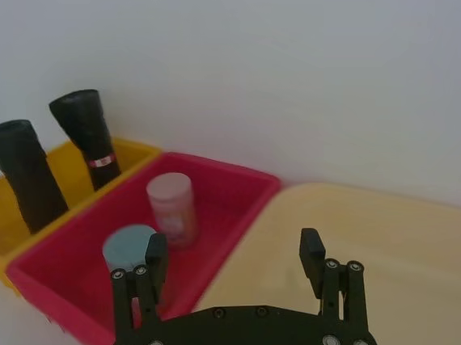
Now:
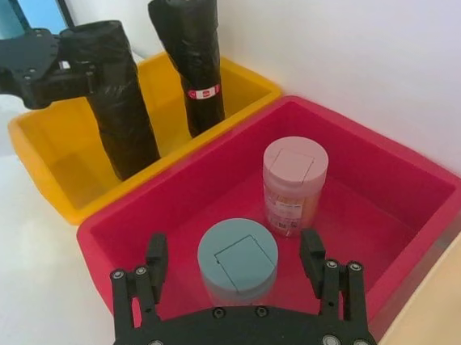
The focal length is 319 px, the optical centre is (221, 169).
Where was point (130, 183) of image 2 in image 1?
[47, 229]
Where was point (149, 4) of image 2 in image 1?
[49, 104]
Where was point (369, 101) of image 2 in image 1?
[214, 143]
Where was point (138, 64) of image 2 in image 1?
[47, 152]
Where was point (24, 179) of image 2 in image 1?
out of view
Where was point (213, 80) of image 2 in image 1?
[107, 150]
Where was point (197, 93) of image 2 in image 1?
[97, 162]
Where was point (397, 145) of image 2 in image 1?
[238, 167]
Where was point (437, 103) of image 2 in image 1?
[247, 134]
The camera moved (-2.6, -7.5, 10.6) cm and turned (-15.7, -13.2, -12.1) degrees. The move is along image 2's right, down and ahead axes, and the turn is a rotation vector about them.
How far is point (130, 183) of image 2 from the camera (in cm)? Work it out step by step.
In image 1: (47, 229)
Lens distortion: small
With the camera's turn undone = (47, 229) rotated by (15.7, 13.2, 12.1) degrees = (134, 113)
Shift in y = 113 - 183 = -70 px
Pixels from centre = 113 - 169 = -56 px
Depth = (focal length × move down - pixels from centre × move ahead) / shift = (319 × (-7.5) - (-56) × 10.6) / (-70) = (-2392.5 - (-593.6)) / (-70) = -1798.9 / (-70) = 25.7 cm
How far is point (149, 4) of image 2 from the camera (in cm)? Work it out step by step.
In image 1: (49, 104)
Lens distortion: small
With the camera's turn undone = (49, 104) rotated by (15.7, 13.2, 12.1) degrees = (148, -13)
Shift in y = -13 - 4 = -17 px
Pixels from centre = -13 - 169 = -182 px
Depth = (focal length × move down - pixels from centre × move ahead) / shift = (319 × (-7.5) - (-182) × 10.6) / (-17) = (-2392.5 - (-1929.2)) / (-17) = -463.3 / (-17) = 27.3 cm
